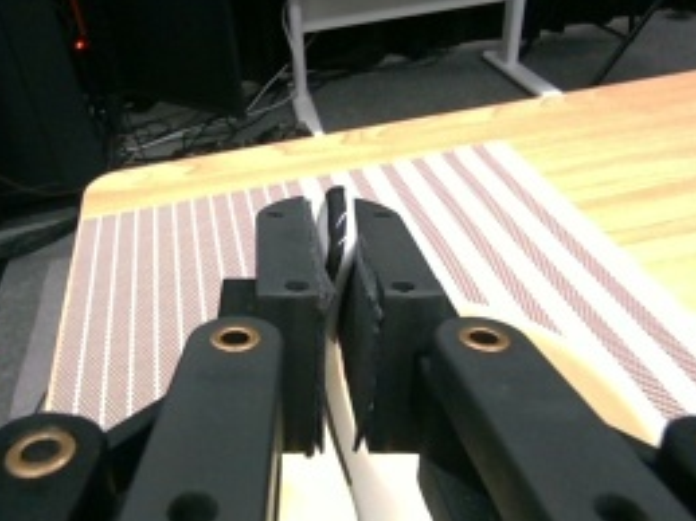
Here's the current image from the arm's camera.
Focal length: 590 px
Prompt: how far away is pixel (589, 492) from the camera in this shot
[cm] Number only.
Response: 5.4

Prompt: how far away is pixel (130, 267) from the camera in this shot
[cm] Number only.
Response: 33.8

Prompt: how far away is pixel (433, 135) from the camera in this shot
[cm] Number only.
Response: 45.0

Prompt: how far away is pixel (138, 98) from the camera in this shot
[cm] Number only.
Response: 201.6

